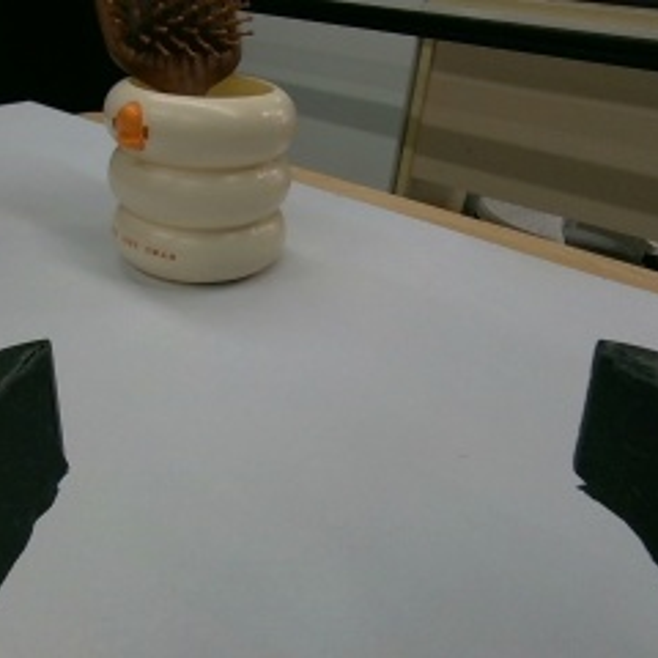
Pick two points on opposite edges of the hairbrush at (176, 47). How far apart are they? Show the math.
True span ≈ 6.9 cm
Edges: (108, 47), (239, 47)
Span in the image = 239 - 108 = 131 px
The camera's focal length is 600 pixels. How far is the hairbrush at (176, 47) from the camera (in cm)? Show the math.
Depth = focal length · true span / span in the image = 600 · 6.9 / 131 = 31.6 cm
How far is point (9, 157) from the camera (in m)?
0.50
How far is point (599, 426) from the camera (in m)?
0.09
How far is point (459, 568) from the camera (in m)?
0.19
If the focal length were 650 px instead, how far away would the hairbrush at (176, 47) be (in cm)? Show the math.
Depth = focal length · true span / span in the image = 650 · 6.9 / 131 = 34.2 cm
